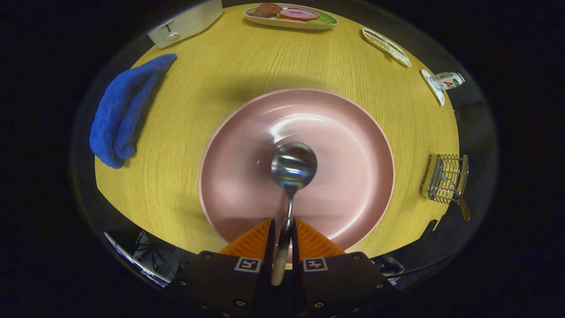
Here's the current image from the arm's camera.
Between point (212,164) and the pink plate @ (353,132), the greater distance from the camera belongs to the pink plate @ (353,132).
Measured from the camera, point (220,94) is 13.2 centimetres away.
In the real scene, the spoon @ (293,170) and the pink plate @ (353,132) are separated by 8.0 centimetres, point to point.
The z-distance from the camera to the spoon @ (293,170) is 12.4 centimetres.
The vector from point (316,237) to point (180,176) has a length of 15.8 centimetres.
The direct distance between point (325,76) and point (220,94) works out to 13.3 centimetres.
The camera sees point (316,237) at a depth of 10.0 centimetres.
The distance separating point (310,192) and point (361,214) is roughly 7.7 centimetres.
